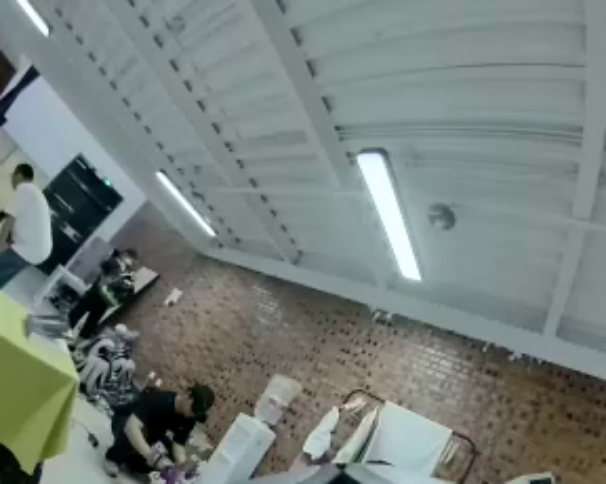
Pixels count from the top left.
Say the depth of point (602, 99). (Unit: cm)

About 110.6 cm from the camera.

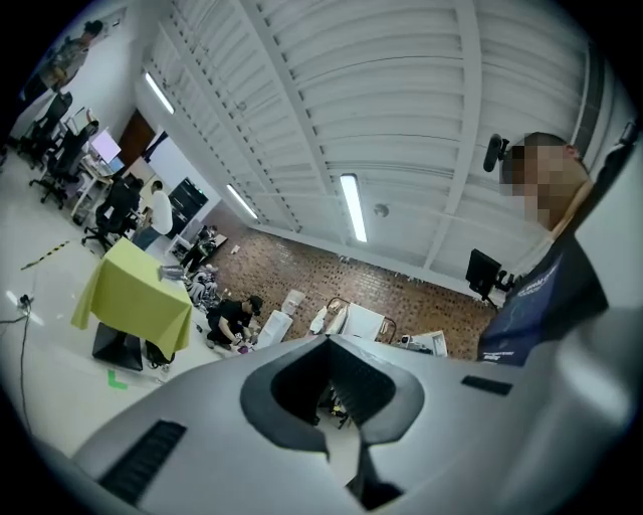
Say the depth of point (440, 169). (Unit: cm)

About 130.3 cm from the camera.

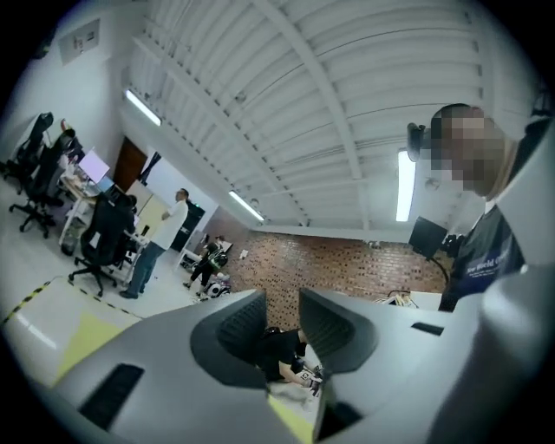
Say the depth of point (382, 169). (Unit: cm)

About 151.6 cm from the camera.

